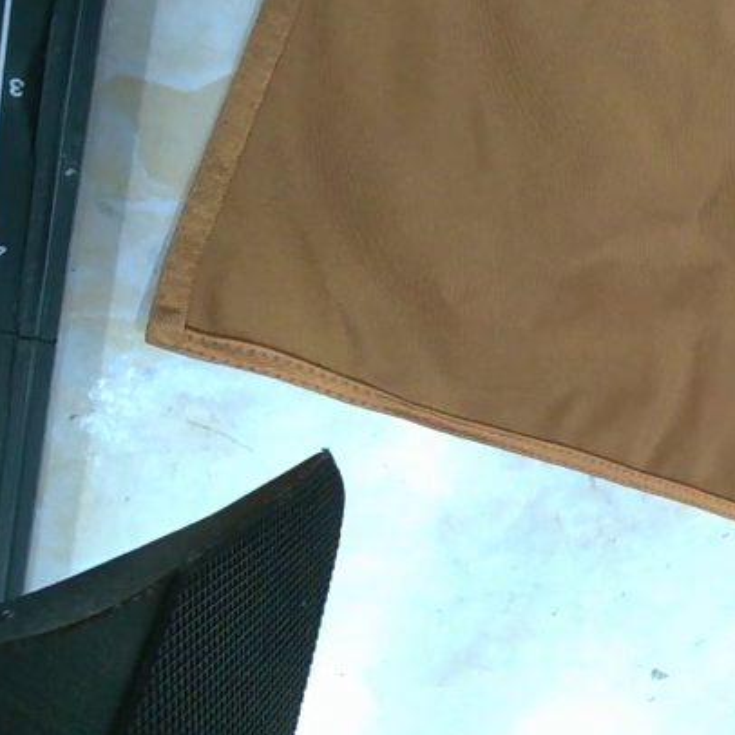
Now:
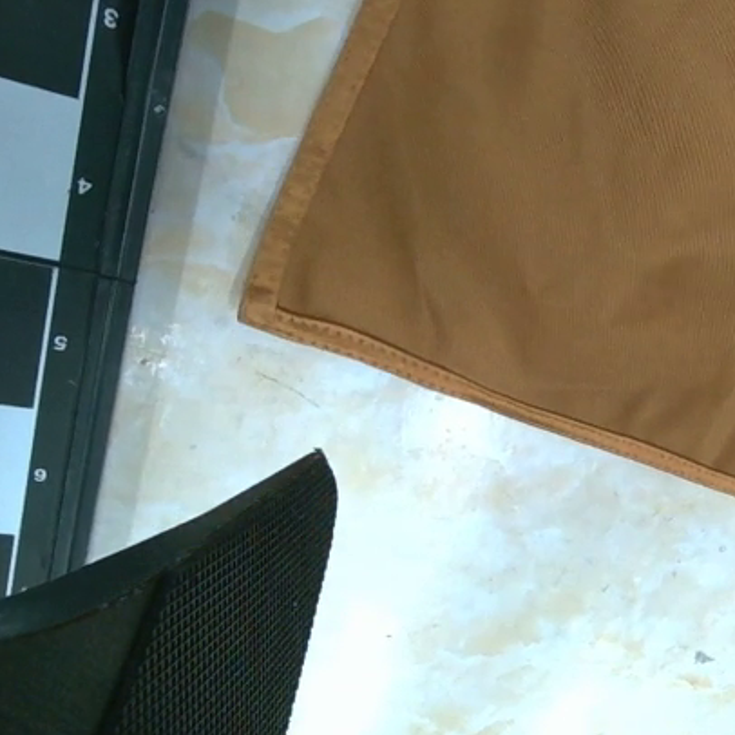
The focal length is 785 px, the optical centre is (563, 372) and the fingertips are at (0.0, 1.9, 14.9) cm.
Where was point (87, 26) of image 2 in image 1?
out of view
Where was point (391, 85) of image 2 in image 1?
[291, 102]
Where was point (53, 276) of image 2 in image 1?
out of view
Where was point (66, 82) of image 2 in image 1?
out of view
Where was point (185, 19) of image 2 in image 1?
[93, 83]
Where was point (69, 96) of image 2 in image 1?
out of view
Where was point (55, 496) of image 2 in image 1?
out of view
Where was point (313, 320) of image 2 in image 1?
[225, 339]
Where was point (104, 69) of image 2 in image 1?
[12, 137]
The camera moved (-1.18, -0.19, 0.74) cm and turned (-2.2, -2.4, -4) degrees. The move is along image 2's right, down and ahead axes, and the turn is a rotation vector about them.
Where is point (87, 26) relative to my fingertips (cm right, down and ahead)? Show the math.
In image 1: out of view, so can't triangulate
Depth by eye ~ 15.5 cm
Right of the camera = (x - centre x) * depth / focal length = (87 - 563) * 15.5 / 785 = -9.4 cm
Down from the camera = (y - centre y) * depth / focal length = (26 - 372) * 15.5 / 785 = -6.8 cm
Offset = (right, down, depth) - fingertips = (-9.4, -6.8, 15.5) - (0.0, 1.9, 14.9) = (-9.4, -8.7, 0.6) cm
If I closed now, would that point be between the fingertips? no
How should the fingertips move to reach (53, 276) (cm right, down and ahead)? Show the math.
In image 1: out of view, so can't triangulate
Depth by eye ~ 17.1 cm
Right of the camera = (x - centre x) * depth / focal length = (53 - 563) * 17.1 / 785 = -11.1 cm
Down from the camera = (y - centre y) * depth / focal length = (276 - 372) * 17.1 / 785 = -2.1 cm
Offset = (right, down, depth) - fingertips = (-11.1, -2.1, 17.1) - (0.0, 1.9, 14.9) = (-11.1, -4.0, 2.2) cm
If I closed now, would that point be between the fingertips? no
